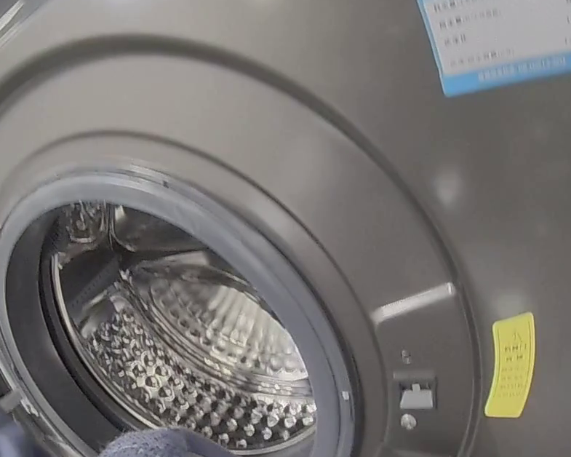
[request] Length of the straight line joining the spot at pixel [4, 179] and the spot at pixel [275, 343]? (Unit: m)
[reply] ~0.442m
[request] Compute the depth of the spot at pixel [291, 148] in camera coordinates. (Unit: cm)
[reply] ~17.3cm
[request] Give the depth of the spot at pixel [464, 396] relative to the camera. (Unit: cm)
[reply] ~18.2cm
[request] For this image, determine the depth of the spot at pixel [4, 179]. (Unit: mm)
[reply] ~231mm
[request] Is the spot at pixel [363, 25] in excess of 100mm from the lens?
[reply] yes
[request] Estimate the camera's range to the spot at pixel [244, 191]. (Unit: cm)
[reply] ~18.9cm
